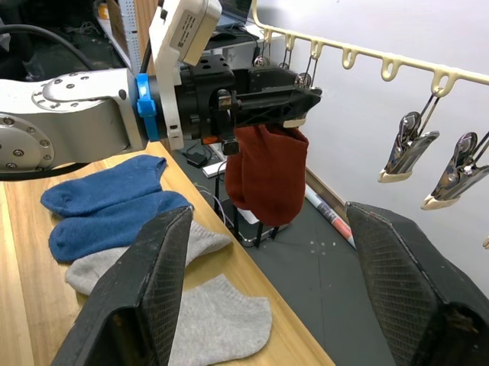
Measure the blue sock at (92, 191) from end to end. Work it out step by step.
True size ≈ 17.9 cm
Edges: (45, 207), (164, 168)
Apparent size = sqrt((164 - 45)^2 + (207 - 168)^2) = 125 px
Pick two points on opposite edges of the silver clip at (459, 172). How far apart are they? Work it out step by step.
True size ≈ 2.3 cm
Edges: (447, 166), (476, 182)
Apparent size = sqrt((476 - 447)^2 + (182 - 166)^2) = 33 px
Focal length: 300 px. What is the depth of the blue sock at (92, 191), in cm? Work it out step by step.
Depth = focal length * true size / apparent size = 300 * 17.9 / 125 = 43.0 cm
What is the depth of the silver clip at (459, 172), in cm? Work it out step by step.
Depth = focal length * true size / apparent size = 300 * 2.3 / 33 = 20.9 cm
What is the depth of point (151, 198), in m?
0.438
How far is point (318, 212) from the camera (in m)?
1.341
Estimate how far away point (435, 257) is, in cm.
6.8
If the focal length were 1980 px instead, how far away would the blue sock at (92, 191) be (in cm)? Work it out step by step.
Depth = focal length * true size / apparent size = 1980 * 17.9 / 125 = 283.5 cm
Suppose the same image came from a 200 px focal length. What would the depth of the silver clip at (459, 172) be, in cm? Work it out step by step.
Depth = focal length * true size / apparent size = 200 * 2.3 / 33 = 13.9 cm
